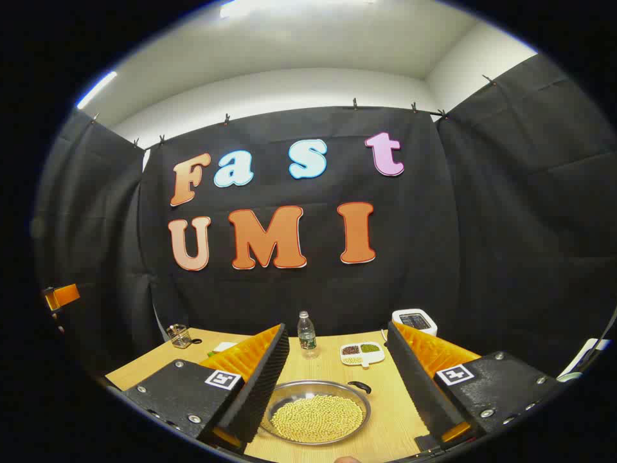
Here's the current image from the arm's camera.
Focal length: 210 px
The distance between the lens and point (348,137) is 982 mm.
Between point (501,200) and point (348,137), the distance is 856 mm.
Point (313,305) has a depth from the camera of 875 mm.
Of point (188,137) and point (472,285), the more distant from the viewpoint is point (188,137).
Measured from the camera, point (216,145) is 1016 mm away.
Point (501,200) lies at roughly 589 mm from the camera.
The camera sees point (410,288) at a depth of 848 mm.
